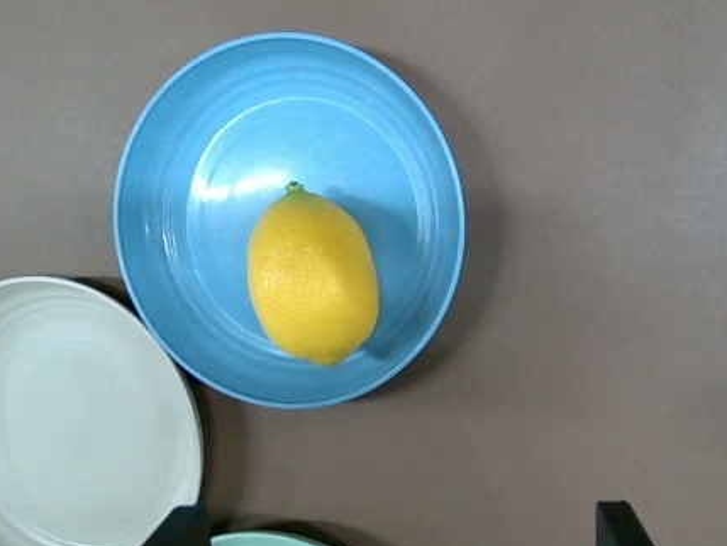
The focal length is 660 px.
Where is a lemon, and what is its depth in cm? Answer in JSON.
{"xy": [314, 287], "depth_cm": 30.7}
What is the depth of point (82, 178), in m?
0.394
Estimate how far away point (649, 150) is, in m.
0.332
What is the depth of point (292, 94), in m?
0.356
